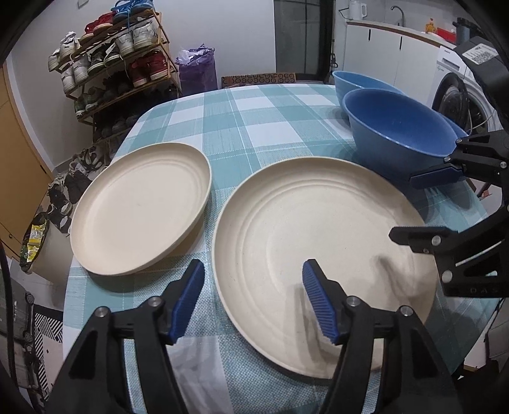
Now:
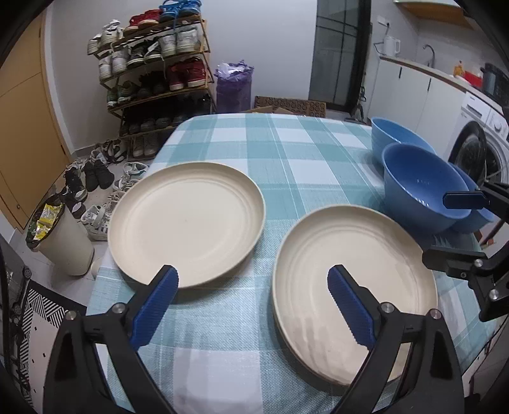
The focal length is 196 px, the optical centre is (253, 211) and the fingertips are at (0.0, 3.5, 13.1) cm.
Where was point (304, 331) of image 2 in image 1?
[261, 309]
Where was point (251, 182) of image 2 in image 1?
[200, 154]
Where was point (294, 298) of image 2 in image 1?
[246, 269]
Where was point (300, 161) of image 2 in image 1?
[259, 126]
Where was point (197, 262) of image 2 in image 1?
[150, 245]
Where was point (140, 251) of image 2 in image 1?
[100, 245]
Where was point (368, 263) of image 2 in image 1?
[342, 220]
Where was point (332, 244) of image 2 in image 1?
[293, 202]
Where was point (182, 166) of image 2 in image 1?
[134, 153]
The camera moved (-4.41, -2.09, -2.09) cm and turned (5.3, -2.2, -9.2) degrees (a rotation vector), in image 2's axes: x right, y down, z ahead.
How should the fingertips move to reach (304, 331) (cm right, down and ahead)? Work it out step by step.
Match in image 1: (261, 309)
Lens distortion: too large to triangulate
Depth ≈ 14.0 cm
Right of the camera ≈ 4.3 cm
Down from the camera ≈ 10.2 cm
From the fingertips = (right, down, depth) − fingertips = (4.3, 10.2, 14.0) − (0.0, 3.5, 13.1) = (4.3, 6.7, 0.9) cm
Is that point where the fingertips would close? no
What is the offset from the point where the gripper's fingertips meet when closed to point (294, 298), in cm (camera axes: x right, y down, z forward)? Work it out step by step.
Match in image 1: (246, 269)
Lens distortion: too large to triangulate
Depth ≈ 16.1 cm
Right of the camera ≈ 3.7 cm
Down from the camera ≈ 7.8 cm
From the fingertips = (right, down, depth) − fingertips = (3.7, 7.8, 16.1) − (0.0, 3.5, 13.1) = (3.7, 4.3, 3.0) cm
Is that point where the fingertips would close? no
